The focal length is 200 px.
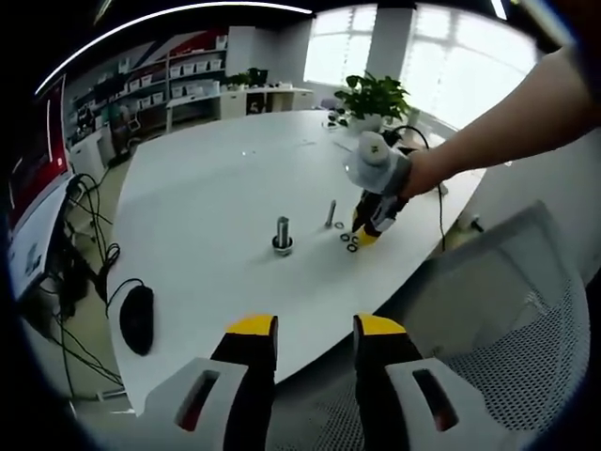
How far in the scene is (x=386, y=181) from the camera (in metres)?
0.24

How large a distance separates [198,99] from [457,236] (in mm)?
3735

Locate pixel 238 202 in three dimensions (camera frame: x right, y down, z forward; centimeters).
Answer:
(-16.5, -5.8, 41.9)

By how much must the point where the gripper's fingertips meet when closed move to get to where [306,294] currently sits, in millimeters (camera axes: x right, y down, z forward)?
(-7, 48, 160)

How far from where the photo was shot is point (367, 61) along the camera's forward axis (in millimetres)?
2214

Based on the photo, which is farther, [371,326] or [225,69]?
[225,69]

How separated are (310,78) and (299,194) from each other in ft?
13.81

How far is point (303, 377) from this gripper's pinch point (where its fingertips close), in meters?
0.16

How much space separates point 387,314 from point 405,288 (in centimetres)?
6.6

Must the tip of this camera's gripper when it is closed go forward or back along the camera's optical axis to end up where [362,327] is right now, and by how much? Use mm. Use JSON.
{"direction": "back", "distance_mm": 37}

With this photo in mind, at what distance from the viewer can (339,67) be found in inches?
107.06

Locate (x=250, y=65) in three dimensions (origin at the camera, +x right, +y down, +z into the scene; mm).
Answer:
(-1678, -4348, 3757)

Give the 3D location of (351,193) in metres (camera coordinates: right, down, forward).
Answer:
(0.099, -0.091, 0.498)

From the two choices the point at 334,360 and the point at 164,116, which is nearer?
the point at 334,360

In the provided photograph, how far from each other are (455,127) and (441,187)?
87.07 inches

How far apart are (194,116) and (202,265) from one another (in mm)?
5493

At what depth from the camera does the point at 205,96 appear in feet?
7.13

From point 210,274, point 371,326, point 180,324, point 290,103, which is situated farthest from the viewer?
point 290,103

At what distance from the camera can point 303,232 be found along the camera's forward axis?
377 mm

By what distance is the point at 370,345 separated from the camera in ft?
0.24

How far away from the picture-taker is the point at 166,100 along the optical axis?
314.9 cm

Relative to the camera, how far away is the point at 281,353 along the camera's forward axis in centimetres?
21.6

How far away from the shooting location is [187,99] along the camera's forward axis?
211.4 cm

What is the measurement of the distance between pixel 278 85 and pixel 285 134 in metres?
3.40

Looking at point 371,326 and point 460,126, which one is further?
point 460,126

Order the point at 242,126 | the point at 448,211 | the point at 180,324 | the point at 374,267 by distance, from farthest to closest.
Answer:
the point at 242,126, the point at 448,211, the point at 374,267, the point at 180,324

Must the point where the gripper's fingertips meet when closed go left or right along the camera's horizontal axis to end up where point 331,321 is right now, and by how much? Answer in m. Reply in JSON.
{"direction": "right", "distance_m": 0.028}
